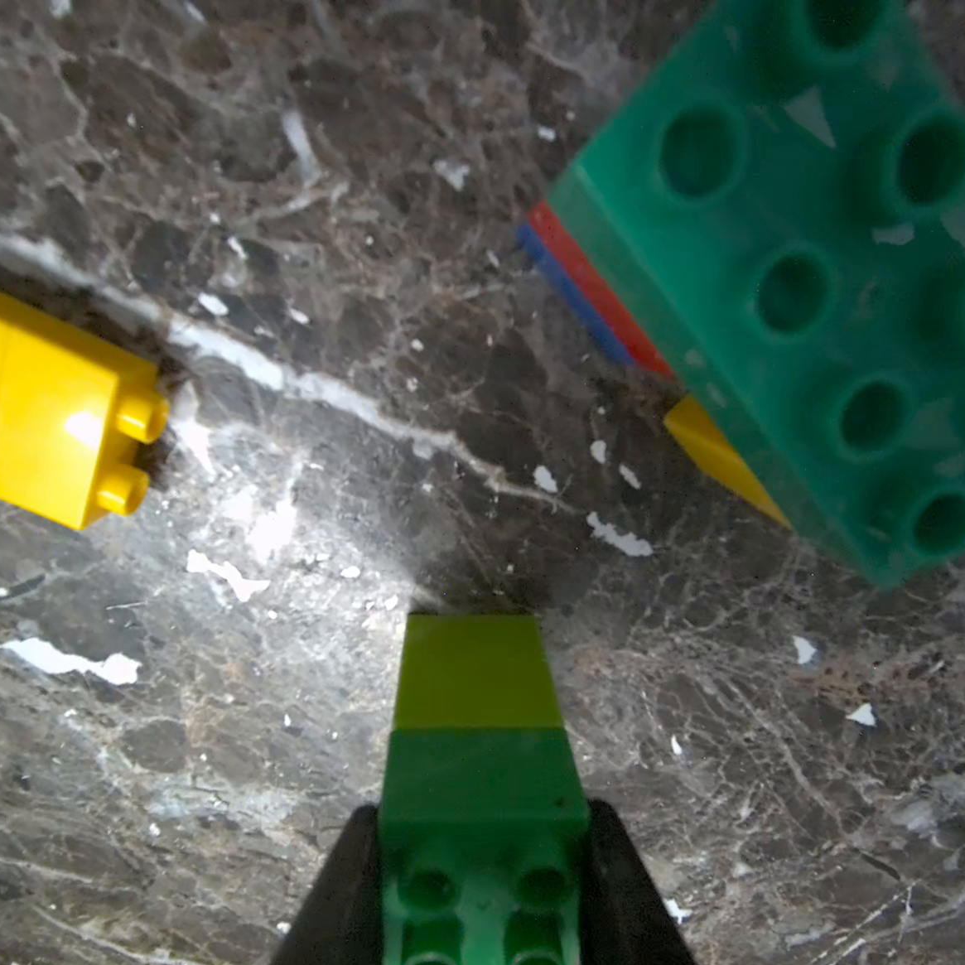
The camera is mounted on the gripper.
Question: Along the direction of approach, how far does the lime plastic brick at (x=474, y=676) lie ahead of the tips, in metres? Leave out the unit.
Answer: 0.025

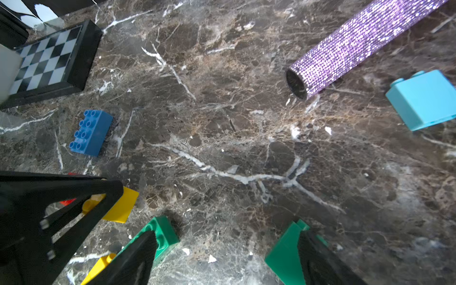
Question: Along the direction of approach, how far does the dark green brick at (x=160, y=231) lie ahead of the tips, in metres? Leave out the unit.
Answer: 0.044

